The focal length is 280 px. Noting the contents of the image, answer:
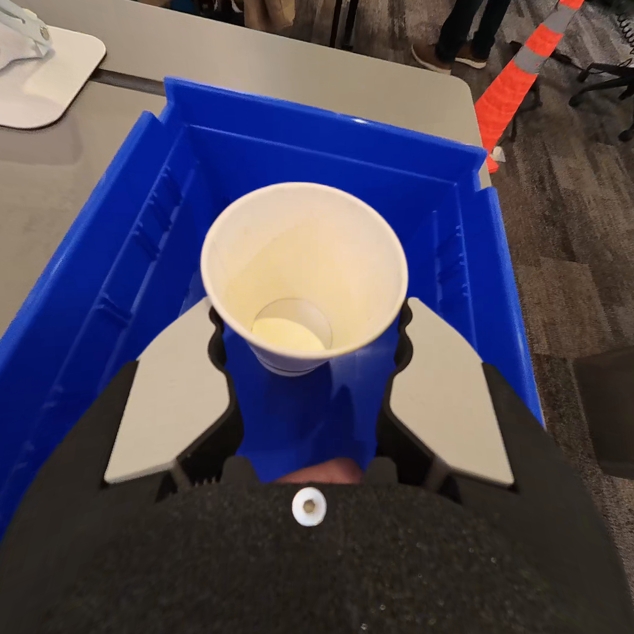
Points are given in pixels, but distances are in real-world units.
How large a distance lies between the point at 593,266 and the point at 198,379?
187.0 cm

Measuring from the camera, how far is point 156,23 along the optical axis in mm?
355

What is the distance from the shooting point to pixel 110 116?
28.3 cm

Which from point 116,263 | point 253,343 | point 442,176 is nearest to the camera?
point 253,343

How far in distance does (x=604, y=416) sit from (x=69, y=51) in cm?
159.7

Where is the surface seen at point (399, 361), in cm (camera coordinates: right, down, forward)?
(3.1, 1.7, 10.5)

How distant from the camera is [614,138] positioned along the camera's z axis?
5.935ft

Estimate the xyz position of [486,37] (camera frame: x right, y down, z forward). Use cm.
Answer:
(108.0, -179.1, 177.7)

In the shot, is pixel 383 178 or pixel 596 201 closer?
pixel 383 178

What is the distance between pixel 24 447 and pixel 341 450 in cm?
16.6

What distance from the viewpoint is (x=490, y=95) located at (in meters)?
1.206

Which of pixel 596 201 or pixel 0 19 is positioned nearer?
pixel 0 19

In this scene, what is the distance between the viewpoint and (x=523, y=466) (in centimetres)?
6.1

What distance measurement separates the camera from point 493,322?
0.148 m

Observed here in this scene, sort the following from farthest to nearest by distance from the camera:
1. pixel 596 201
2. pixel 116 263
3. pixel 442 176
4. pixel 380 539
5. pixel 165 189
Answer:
pixel 596 201 > pixel 442 176 > pixel 165 189 > pixel 116 263 > pixel 380 539

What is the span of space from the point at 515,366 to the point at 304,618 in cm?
13.4

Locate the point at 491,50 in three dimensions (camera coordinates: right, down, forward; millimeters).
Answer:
(1270, -1957, 2036)

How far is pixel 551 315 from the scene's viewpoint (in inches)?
47.09

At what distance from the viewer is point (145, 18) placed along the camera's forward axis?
35.5cm

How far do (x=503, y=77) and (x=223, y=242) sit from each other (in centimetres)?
162.4

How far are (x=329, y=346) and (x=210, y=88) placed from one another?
178mm

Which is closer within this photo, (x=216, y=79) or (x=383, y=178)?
(x=383, y=178)

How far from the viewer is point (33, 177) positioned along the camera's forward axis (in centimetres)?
24.2
